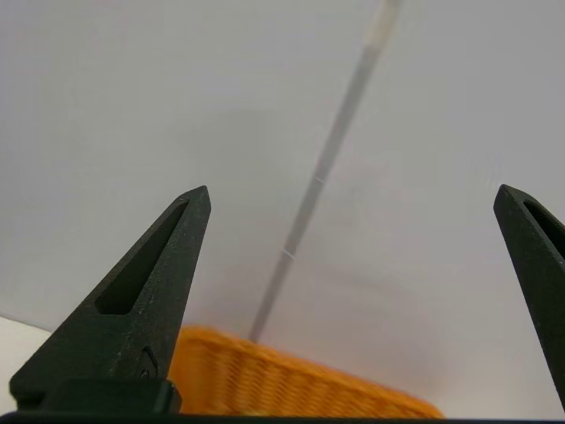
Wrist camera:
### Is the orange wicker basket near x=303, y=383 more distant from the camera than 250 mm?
Yes.

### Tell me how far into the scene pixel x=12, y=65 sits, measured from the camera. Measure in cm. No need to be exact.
27 cm.

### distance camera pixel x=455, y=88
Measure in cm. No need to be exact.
23 cm.

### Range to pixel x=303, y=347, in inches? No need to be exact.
15 in.

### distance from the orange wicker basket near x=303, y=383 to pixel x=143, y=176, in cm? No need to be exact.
24 cm.

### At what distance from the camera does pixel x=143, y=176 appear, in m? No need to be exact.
0.30 m.

